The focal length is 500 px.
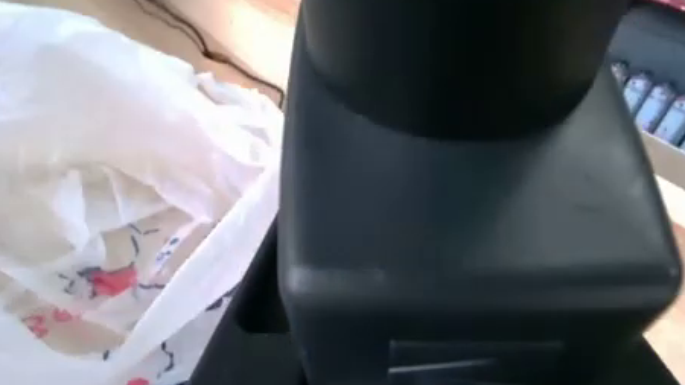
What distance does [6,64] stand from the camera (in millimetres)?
326

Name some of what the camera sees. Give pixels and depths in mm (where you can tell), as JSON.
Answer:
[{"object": "bag", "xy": [55, 189], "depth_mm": 315}, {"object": "bottle", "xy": [681, 117]}]

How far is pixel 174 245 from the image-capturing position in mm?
304

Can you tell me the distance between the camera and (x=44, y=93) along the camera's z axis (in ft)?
1.11

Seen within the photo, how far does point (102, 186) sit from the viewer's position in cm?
33.0

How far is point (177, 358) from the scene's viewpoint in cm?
22.5

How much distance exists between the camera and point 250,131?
0.35m
